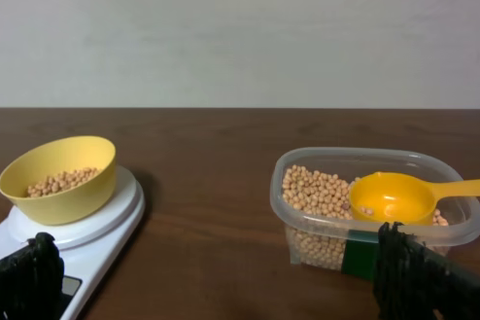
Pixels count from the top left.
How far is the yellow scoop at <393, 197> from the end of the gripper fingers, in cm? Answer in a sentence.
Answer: Distance from the claw tips to the yellow scoop at <393, 197> is estimated at 25.7 cm.
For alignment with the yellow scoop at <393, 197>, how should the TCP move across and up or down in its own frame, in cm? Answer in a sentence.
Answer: In gripper coordinates, pointing the fingers straight at the yellow scoop at <393, 197> calls for a shift of 16.6 cm right and 8.8 cm down.
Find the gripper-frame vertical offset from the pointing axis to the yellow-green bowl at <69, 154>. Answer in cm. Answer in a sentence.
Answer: In the gripper's own frame, the vertical correction needed to align with the yellow-green bowl at <69, 154> is 9.0 cm down.
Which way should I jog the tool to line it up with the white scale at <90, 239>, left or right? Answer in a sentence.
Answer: In the photo, the white scale at <90, 239> is found to the left of the gripper.
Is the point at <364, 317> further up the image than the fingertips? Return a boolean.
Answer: False.
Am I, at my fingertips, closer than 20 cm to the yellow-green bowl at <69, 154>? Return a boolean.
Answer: false
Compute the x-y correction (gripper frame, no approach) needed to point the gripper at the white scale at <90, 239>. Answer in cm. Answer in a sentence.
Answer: In the gripper frame, pointing the fingers straight at the white scale at <90, 239> calls for a shift of 12.0 cm left and 13.6 cm down.
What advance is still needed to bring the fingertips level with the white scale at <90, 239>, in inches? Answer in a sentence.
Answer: To be level with the white scale at <90, 239>, the gripper must still advance 6.8 in.
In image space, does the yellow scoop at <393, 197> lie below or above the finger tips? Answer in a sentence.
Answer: In the photo, the yellow scoop at <393, 197> is above the finger tips.
